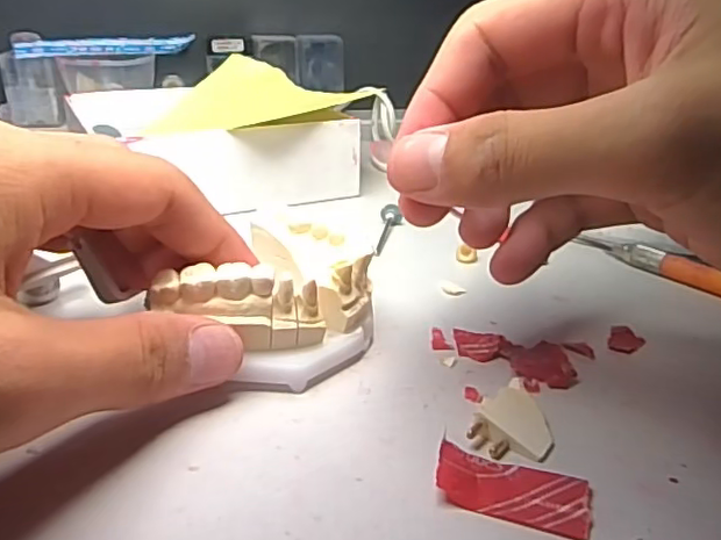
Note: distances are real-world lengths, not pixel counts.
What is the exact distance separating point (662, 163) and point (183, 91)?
1.104 feet

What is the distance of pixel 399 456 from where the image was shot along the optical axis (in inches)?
6.33

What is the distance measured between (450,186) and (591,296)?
4.33 inches

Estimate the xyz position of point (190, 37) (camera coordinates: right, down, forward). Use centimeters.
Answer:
(-12.3, -16.9, 49.5)

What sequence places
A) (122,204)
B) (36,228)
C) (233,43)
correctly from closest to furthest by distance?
(36,228), (122,204), (233,43)

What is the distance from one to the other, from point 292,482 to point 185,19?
0.435 meters

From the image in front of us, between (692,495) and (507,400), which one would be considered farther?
(507,400)

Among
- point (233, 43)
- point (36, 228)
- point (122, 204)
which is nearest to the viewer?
point (36, 228)

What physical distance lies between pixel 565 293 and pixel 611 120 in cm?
12.3

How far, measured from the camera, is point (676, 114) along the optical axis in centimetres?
12.5

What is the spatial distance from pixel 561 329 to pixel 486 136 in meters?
0.091

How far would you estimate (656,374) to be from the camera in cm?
19.5

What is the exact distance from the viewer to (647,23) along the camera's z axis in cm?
14.6

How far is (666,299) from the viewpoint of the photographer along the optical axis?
0.804 ft

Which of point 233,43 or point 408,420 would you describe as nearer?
point 408,420

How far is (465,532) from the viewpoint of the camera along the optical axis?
13.9 centimetres

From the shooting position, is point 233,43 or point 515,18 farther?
point 233,43

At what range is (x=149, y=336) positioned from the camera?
15.7 centimetres

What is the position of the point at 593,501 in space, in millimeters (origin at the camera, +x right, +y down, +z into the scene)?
(52, 51, 148)

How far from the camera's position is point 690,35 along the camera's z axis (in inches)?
5.45

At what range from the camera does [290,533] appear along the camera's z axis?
13.9 centimetres

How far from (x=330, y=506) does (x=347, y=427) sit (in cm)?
2.8

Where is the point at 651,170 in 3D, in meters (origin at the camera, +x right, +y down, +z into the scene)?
(0.057, -0.020, 0.129)
